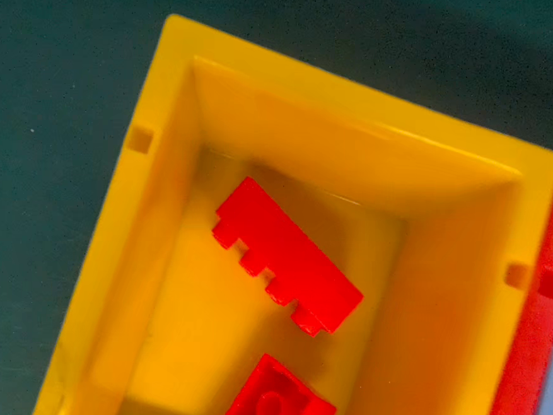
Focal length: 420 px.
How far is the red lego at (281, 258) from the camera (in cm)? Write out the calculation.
Actual span ≈ 6.6 cm
Endpoints: (226, 200), (342, 322)
Span in the image = √((342 − 226)² + (322 − 200)²) = 168 px
Depth = focal length × actual span / span in the image = 420 × 6.6 / 168 = 16.5 cm
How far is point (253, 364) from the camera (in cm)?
19.7
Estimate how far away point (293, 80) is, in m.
0.126
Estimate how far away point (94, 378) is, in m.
0.141
